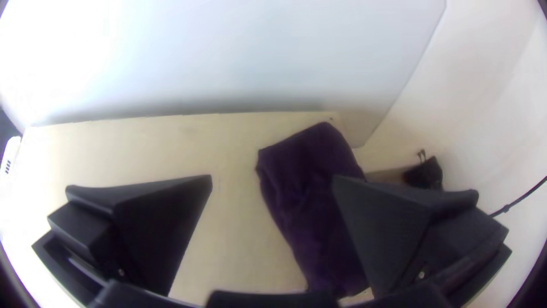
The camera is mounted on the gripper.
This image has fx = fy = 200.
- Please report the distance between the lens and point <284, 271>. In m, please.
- Close to 0.230 m.
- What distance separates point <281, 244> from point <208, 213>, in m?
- My estimate is 0.121 m.
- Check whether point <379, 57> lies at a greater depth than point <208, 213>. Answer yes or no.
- Yes.
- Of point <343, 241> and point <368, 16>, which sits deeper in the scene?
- Point <368, 16> is farther.
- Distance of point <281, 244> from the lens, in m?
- Looks like 0.255 m.
